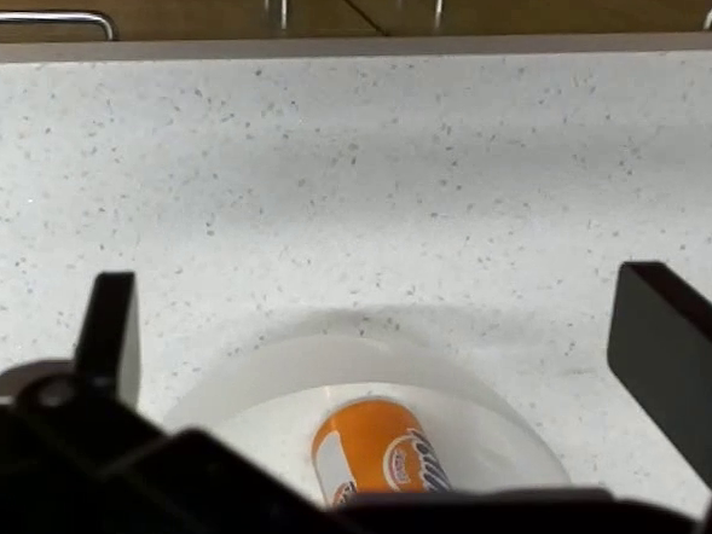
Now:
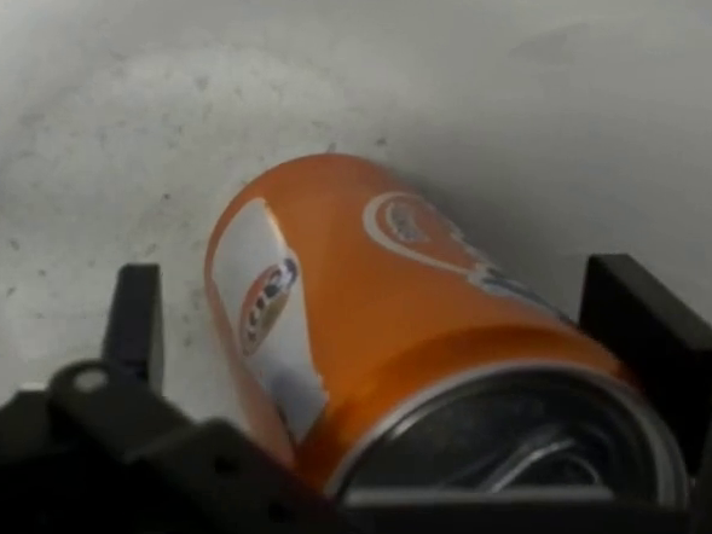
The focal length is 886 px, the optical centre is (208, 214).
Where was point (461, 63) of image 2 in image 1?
[401, 368]
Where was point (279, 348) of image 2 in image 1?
out of view
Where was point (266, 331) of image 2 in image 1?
hidden
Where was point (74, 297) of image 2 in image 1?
hidden
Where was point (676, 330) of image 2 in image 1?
on the gripper
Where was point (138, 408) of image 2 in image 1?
on the gripper
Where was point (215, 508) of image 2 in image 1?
on the gripper
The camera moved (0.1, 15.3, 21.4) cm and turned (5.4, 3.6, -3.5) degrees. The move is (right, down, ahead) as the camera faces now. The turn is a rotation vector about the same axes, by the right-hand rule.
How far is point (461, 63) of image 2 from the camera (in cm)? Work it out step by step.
Match in image 1: (401, 368)
Lens distortion: small
With the camera's turn undone = (401, 368) rotated by (-5.4, -3.6, 3.5) degrees = (335, 463)
Disparity in y = 463 - 63 = 400 px
Pixels from centre = 463 - 214 = 249 px
Depth = (focal length · move down - pixels from centre · move ahead) / disparity = (886 · 15.3 - 249 · 21.4) / 400 = (13555.8 - 5328.6) / 400 = 8227.2 / 400 = 20.6 cm
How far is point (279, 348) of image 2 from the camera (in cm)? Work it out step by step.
Match in image 1: out of view, so can't triangulate
Depth by eye ≈ 15.4 cm
